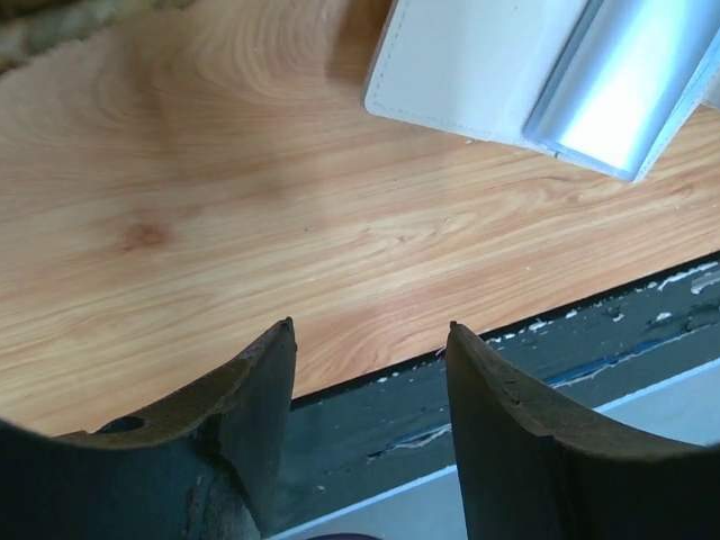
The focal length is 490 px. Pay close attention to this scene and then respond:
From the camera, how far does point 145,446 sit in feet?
0.183

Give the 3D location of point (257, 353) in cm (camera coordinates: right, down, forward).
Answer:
(-2.4, 1.9, 11.3)

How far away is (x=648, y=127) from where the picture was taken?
181 mm

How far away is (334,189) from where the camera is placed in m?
0.187

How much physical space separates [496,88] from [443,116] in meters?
0.022

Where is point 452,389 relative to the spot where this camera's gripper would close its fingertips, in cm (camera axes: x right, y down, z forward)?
(2.2, 1.4, -1.8)

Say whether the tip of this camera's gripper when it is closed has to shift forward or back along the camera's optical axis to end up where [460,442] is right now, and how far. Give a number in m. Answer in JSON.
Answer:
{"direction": "back", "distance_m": 0.030}

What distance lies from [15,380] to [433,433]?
8.85 inches

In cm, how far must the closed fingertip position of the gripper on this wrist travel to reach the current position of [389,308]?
8.7

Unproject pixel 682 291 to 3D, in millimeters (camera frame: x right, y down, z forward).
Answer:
(211, 14, 309)

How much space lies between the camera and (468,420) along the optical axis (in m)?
0.110

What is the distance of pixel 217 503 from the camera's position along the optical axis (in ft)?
0.236

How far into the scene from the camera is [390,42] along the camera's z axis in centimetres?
14.1

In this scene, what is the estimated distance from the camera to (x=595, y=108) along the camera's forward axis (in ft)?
0.567

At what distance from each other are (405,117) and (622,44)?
8.0cm

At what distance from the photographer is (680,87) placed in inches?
6.85

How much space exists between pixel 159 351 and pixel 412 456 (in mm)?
184

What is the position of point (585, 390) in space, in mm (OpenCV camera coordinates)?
(161, 87, 340)

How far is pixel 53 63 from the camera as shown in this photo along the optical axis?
13.7cm

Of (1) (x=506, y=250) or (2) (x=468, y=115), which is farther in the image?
(1) (x=506, y=250)

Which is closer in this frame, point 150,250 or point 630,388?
point 150,250

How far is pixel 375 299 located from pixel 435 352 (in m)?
0.059

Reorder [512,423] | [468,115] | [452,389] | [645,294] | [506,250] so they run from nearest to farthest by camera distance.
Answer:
[512,423] → [452,389] → [468,115] → [506,250] → [645,294]

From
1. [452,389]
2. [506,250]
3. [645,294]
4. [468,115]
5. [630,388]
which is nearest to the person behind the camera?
[452,389]

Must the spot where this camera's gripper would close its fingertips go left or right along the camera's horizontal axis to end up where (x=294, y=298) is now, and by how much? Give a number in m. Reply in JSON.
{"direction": "left", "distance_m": 0.032}

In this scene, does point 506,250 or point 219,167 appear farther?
point 506,250

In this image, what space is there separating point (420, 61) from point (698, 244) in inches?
9.17
